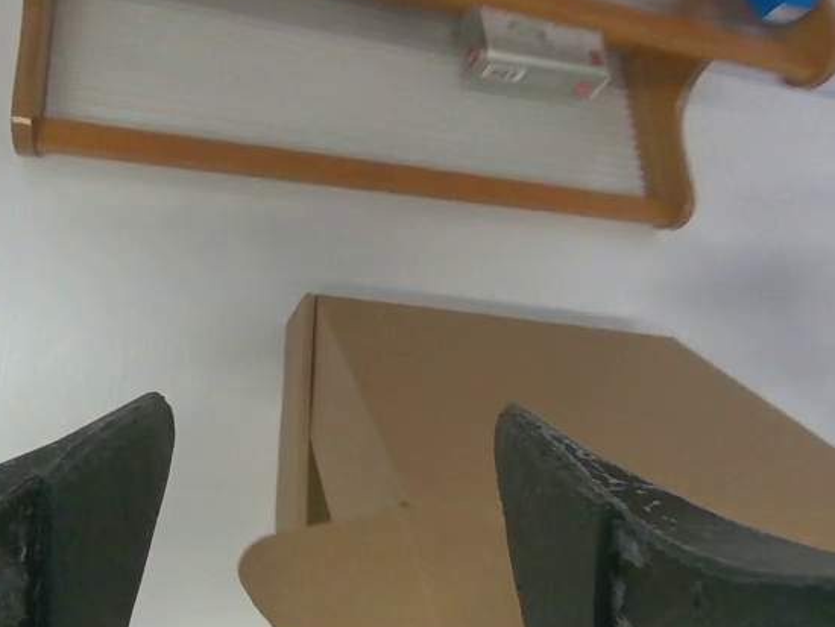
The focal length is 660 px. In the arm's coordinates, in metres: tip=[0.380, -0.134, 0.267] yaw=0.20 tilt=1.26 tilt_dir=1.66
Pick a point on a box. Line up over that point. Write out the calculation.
Box: at (533, 56)
Where the gripper would land: (206, 503)
Offset right in the picture ≈ 0.205 m
Offset up in the picture ≈ 0.326 m
Picture right, in the arm's axes = (cos(yaw), sin(yaw)) = (cos(0.20), sin(0.20)) = (0.980, 0.199)
Picture up, in the arm's axes = (-sin(yaw), cos(yaw)) = (-0.199, 0.980)
Move = offset right × picture right + offset up × picture up = 0.205 × (0.980, 0.199) + 0.326 × (-0.199, 0.980) = (0.136, 0.360) m
Target = tip + move = (0.380, -0.134) + (0.136, 0.360) = (0.516, 0.226) m
Length of the move = √(0.136² + 0.360²) = 0.385 m
Lined up to begin with (within 0.02 m)? 0.385 ≥ 0.02, so no
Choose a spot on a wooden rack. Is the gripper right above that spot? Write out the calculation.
Wooden rack: at (667, 37)
Where the gripper would land: (206, 503)
Offset right in the picture ≈ 0.229 m
Offset up in the picture ≈ 0.265 m
Picture right, in the arm's axes = (cos(yaw), sin(yaw)) = (cos(0.20), sin(0.20)) = (0.980, 0.199)
Picture up, in the arm's axes = (-sin(yaw), cos(yaw)) = (-0.199, 0.980)
Move = offset right × picture right + offset up × picture up = 0.229 × (0.980, 0.199) + 0.265 × (-0.199, 0.980) = (0.172, 0.305) m
Target = tip + move = (0.380, -0.134) + (0.172, 0.305) = (0.552, 0.171) m
Length of the move = √(0.172² + 0.305²) = 0.350 m
Lined up (within 0.02 m)? 0.350 ≥ 0.02, so no
